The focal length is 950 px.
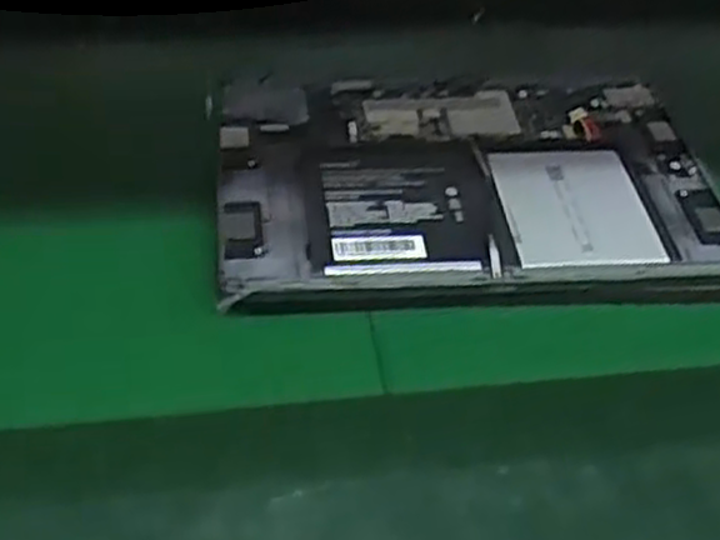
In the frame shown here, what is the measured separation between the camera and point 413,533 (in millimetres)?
352

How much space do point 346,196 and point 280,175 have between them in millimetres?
36

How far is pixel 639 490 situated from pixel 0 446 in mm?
243

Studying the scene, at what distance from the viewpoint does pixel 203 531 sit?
0.338m

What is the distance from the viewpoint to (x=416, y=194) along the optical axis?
1.567 ft

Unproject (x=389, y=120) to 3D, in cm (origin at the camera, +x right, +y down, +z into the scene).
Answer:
(1.6, -8.1, 51.6)

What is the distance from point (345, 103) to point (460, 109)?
64 millimetres

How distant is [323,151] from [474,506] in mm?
213

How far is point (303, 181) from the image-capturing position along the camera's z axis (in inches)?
18.75

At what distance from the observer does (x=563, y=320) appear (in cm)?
45.1

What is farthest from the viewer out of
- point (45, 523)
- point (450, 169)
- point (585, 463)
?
point (450, 169)

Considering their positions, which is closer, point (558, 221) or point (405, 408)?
point (405, 408)

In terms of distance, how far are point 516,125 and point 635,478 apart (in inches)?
8.58

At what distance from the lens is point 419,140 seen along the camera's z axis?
20.08 inches

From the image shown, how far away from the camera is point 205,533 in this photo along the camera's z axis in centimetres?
33.8

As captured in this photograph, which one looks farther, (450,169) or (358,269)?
(450,169)

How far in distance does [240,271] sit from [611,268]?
17.4 centimetres

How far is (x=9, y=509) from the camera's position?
0.335 m

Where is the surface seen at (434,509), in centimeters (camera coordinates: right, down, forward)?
(2.8, 9.0, 35.9)

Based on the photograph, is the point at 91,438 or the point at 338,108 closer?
the point at 91,438

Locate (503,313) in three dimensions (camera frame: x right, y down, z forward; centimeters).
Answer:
(6.6, 2.0, 43.8)

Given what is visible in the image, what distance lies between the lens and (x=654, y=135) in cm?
52.8

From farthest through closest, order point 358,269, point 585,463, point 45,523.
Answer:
point 358,269, point 585,463, point 45,523
